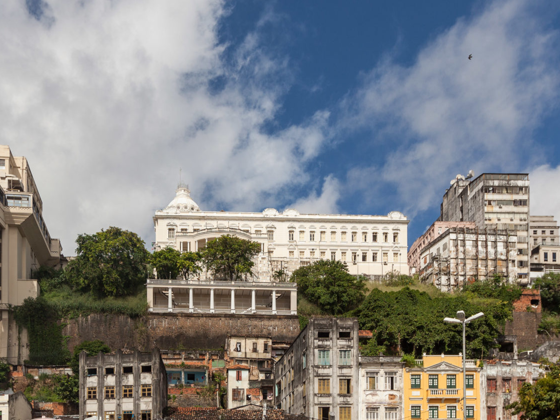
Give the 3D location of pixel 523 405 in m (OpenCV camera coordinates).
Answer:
(15.25, 12.30, 50.53)

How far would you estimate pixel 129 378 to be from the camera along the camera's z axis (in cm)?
6258

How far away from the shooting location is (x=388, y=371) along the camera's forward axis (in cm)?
6555

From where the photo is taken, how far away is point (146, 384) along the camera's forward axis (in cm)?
6233

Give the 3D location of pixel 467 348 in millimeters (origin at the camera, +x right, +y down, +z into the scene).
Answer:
(18907, 14043, 81172)

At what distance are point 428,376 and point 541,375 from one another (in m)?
9.74

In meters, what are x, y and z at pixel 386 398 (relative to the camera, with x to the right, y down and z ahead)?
(8.67, 15.47, 64.92)

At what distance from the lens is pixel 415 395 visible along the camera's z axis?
2559 inches

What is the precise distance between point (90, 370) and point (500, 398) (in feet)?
111

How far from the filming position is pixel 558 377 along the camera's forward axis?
162ft

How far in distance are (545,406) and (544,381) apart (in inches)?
65.8

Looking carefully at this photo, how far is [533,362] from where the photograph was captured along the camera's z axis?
68.9m

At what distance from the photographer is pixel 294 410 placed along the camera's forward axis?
70.0m

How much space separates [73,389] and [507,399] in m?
40.2

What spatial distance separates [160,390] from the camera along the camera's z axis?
64575 mm

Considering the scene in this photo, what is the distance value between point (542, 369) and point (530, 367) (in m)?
1.05

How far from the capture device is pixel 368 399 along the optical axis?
213 feet

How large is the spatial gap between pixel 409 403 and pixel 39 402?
1411 inches
